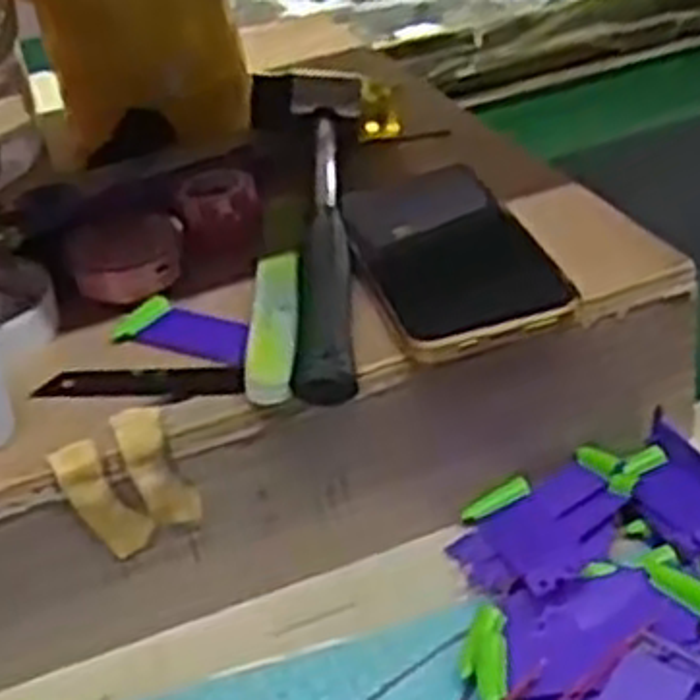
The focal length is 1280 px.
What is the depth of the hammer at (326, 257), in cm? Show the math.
Edge pixels: (326, 70), (295, 398)
Actual size parallel to the image plane ≈ 14.7 cm
Size in the image = √((326 − 295)² + (398 − 70)²) = 329 px
Depth = focal length × actual size ÷ size in the image = 1280 × 14.7 ÷ 329 = 57.2 cm
